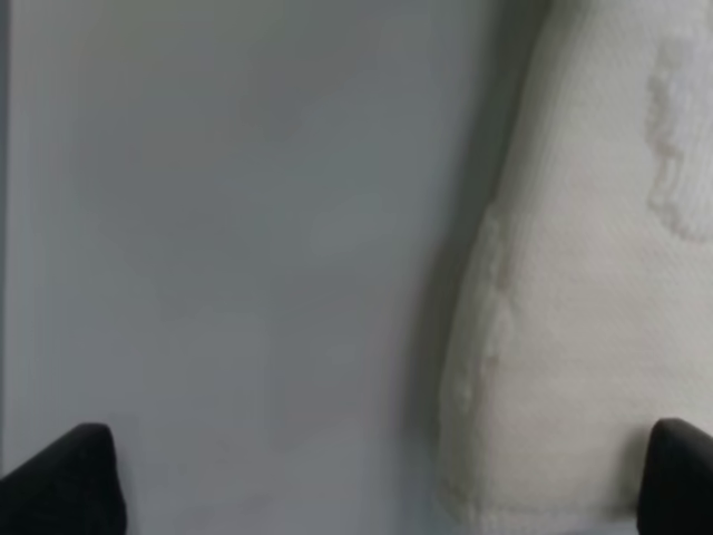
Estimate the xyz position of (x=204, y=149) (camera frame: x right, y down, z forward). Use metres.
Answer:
(-0.027, -0.021, 0.119)

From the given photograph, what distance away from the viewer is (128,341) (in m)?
0.128

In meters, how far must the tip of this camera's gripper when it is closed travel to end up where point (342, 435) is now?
0.013

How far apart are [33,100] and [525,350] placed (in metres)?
0.093

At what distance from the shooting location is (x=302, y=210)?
12.1 centimetres

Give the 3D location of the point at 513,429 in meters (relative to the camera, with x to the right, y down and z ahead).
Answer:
(0.025, 0.026, 0.111)

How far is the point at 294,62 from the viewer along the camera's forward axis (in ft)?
0.377

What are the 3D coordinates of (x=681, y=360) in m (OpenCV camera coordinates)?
(0.054, 0.015, 0.116)

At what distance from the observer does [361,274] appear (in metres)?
0.124

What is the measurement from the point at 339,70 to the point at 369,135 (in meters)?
0.012

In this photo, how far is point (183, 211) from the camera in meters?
0.122

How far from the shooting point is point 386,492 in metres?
0.135

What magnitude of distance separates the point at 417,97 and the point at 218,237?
0.043 meters

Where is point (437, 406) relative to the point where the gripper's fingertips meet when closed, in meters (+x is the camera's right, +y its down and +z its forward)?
(0.012, -0.004, 0.010)

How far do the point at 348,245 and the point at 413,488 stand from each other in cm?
5.1

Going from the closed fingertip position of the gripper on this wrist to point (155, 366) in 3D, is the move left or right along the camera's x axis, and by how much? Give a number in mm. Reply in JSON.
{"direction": "left", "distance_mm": 41}

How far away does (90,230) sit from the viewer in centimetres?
12.3

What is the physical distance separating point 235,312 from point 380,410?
33 millimetres

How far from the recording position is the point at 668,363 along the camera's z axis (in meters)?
0.115

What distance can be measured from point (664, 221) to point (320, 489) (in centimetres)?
8.0

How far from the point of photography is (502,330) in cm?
10.8
